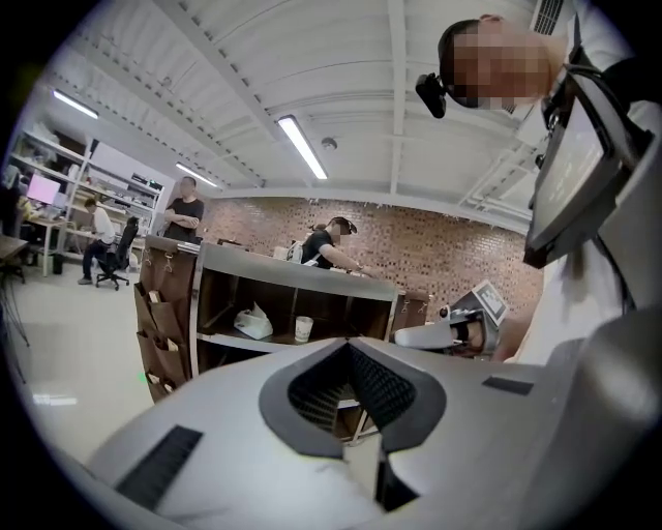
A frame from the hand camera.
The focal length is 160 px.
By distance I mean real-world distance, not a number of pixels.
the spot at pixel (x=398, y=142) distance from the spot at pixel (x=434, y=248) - 172cm
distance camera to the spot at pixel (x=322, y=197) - 285cm
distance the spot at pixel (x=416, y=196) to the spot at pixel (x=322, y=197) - 173cm
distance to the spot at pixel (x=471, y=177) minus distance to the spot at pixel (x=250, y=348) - 125cm
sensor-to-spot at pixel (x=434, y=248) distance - 235cm
